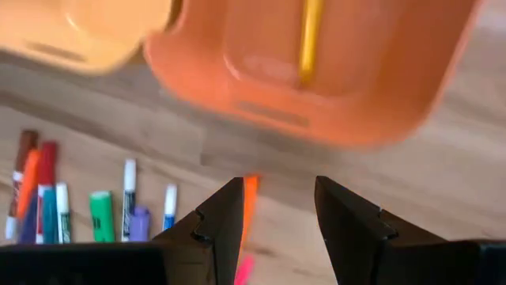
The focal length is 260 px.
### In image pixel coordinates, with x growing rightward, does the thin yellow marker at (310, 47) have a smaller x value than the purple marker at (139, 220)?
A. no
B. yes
A

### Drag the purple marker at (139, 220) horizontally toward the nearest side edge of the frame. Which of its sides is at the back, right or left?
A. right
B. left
A

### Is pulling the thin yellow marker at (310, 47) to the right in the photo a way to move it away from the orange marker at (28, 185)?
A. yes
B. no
A

